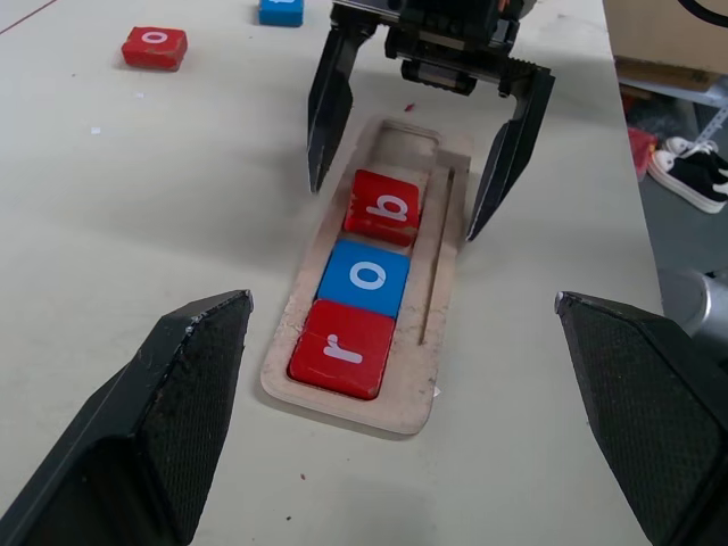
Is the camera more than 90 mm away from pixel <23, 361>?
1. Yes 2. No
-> 1
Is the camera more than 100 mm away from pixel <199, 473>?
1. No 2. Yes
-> 1
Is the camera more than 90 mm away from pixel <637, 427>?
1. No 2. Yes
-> 1
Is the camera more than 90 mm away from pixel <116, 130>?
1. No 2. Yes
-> 2
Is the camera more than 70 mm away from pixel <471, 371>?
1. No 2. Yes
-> 2
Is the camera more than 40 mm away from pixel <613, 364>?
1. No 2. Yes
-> 2
